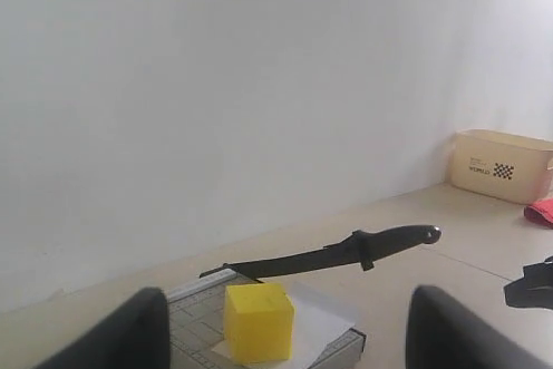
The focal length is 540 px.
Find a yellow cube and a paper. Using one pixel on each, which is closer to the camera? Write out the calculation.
Yellow cube: at (258, 320), depth ≈ 54.7 cm
Paper: at (322, 319), depth ≈ 65.8 cm
Comparison: 54.7 < 65.8
Closer: yellow cube
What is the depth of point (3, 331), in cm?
64.0
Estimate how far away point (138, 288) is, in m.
0.763
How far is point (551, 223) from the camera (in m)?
1.229
